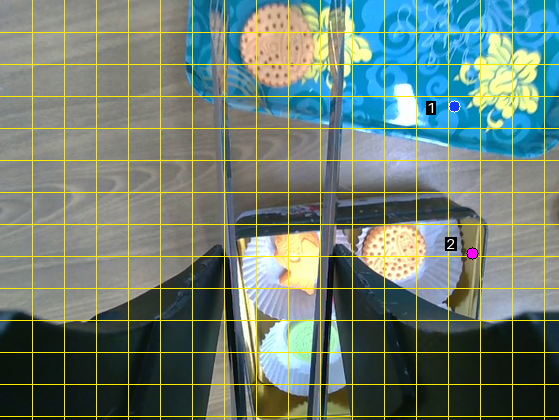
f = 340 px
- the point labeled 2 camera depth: 24 centimeters
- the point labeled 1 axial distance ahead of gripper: 13 centimeters
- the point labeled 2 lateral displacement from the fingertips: right 14 centimeters
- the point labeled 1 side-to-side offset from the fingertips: right 13 centimeters
